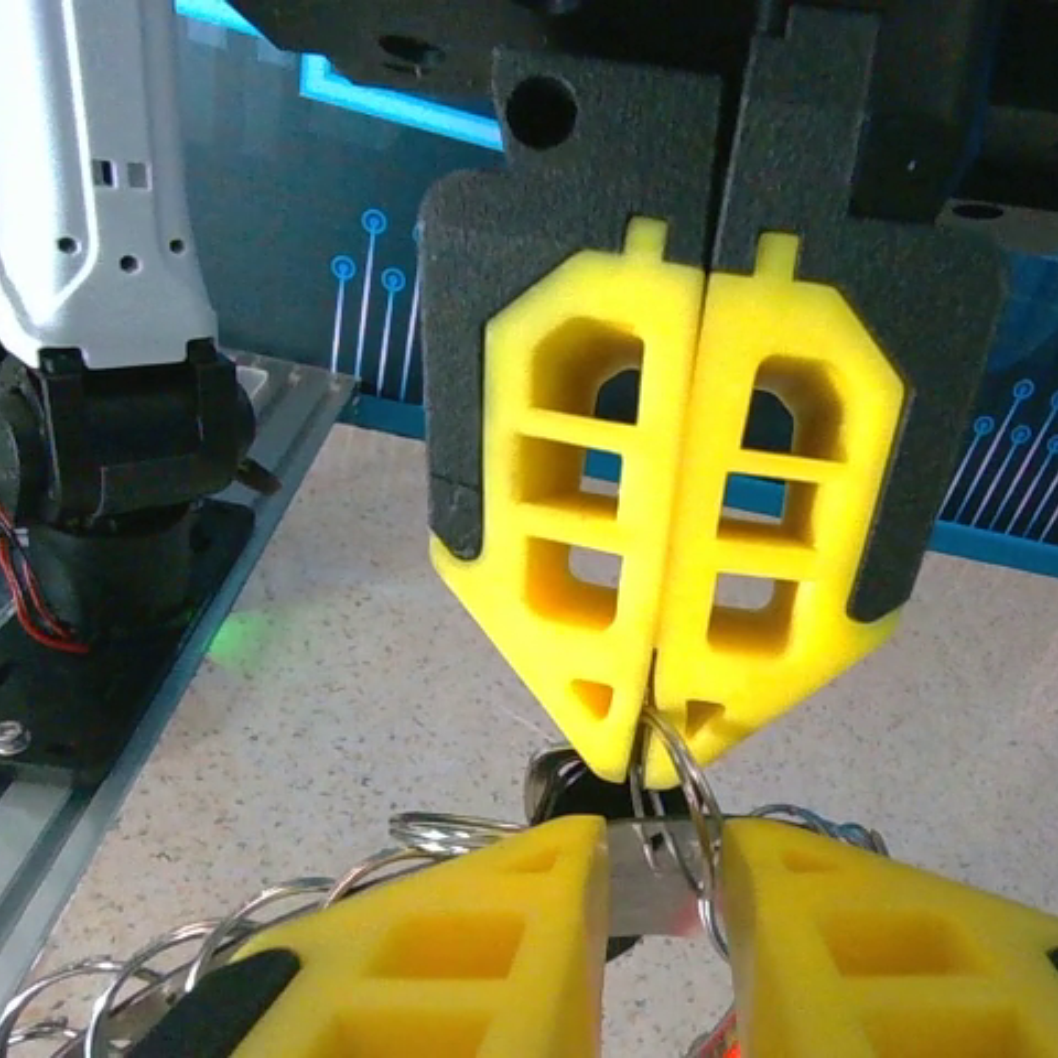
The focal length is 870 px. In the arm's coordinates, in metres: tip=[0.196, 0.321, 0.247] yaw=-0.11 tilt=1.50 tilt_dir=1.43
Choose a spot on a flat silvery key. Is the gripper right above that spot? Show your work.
Flat silvery key: at (642, 887)
Where the gripper would land: below the image
Gap right in the image ≈ 0.001 m
Gap up in the image ≈ 0.007 m
Image right, in the arm's axes = (cos(yaw), sin(yaw)) = (cos(-0.11), sin(-0.11)) = (0.994, -0.110)
Image up, in the arm's axes = (-sin(yaw), cos(yaw)) = (0.110, 0.994)
Move = gap right · image right + gap up · image up = 0.001 · (0.994, -0.110) + 0.007 · (0.110, 0.994) = (0.002, 0.007) m
Goal = tip + move = (0.196, 0.321) + (0.002, 0.007) = (0.198, 0.328) m
Length of the move = √(0.002² + 0.007²) = 0.007 m
Lined up (within 0.02 m)? 0.007 < 0.02, so yes
